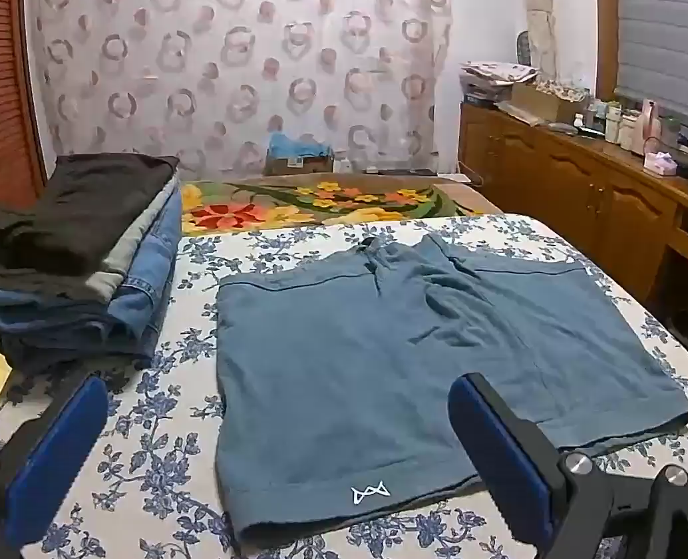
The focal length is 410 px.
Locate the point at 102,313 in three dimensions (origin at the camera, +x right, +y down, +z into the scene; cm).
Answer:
(-17.2, 2.6, 25.7)

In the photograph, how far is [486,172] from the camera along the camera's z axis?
2144 mm

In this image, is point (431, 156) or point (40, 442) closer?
point (40, 442)

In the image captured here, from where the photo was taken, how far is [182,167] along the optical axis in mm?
2023

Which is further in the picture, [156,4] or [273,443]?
[156,4]

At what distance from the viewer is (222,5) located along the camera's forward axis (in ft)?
5.41

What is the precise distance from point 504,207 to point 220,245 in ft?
6.12

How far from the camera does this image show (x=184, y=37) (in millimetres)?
1681

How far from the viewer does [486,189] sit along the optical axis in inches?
85.09

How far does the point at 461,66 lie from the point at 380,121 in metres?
0.62

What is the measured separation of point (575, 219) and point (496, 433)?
5.694 ft

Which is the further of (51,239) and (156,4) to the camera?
(156,4)

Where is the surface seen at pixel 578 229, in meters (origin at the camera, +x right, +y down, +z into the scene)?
(0.990, -0.191, 1.500)

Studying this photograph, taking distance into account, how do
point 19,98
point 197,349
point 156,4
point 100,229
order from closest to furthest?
point 100,229
point 197,349
point 19,98
point 156,4

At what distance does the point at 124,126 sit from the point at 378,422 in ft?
7.01

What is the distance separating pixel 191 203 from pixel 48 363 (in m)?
1.14

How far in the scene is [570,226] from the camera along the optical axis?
154.5 centimetres

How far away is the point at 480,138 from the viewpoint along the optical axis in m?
2.13

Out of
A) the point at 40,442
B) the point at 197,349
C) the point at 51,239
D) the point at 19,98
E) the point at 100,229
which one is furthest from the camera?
the point at 19,98

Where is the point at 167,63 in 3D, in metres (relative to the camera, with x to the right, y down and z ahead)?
(-0.864, -1.099, 1.722)

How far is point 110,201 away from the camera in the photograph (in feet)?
1.03

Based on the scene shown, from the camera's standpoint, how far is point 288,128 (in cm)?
207.1

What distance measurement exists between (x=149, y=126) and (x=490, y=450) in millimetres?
2223
